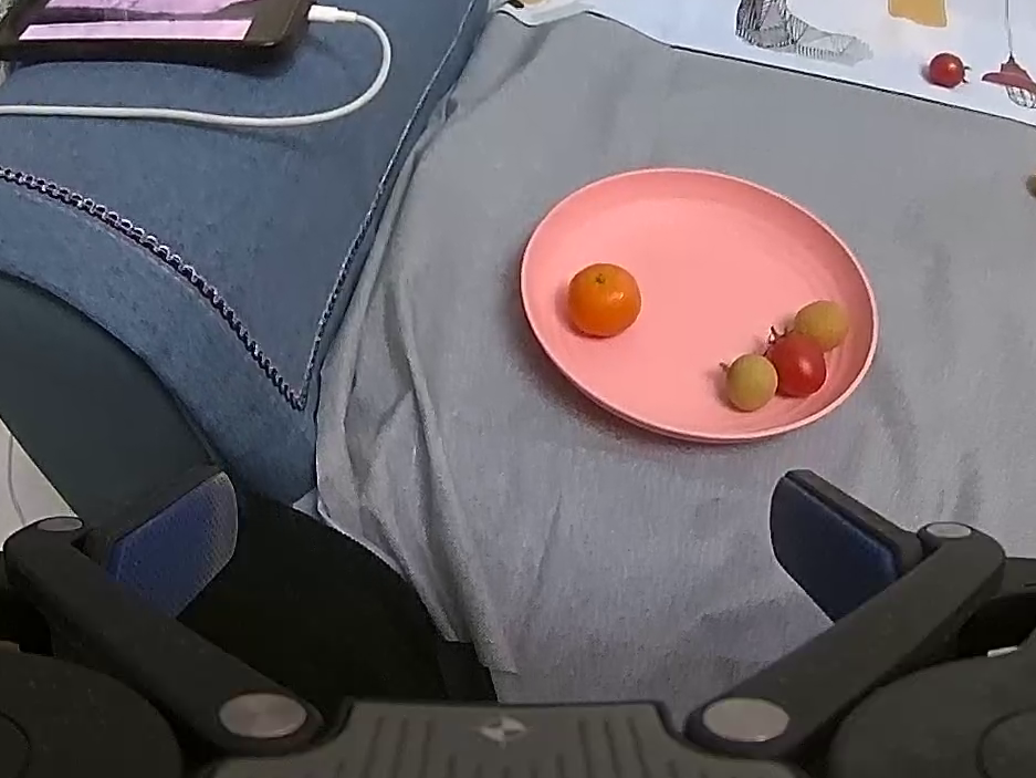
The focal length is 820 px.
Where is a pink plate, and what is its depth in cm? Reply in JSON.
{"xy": [676, 225], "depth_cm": 49.2}
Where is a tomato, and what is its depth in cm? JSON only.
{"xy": [799, 363], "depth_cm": 40.0}
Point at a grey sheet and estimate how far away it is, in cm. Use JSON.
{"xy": [1029, 380], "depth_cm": 41.4}
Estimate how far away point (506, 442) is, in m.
0.392
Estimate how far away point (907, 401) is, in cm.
40.8
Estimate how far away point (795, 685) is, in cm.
6.3
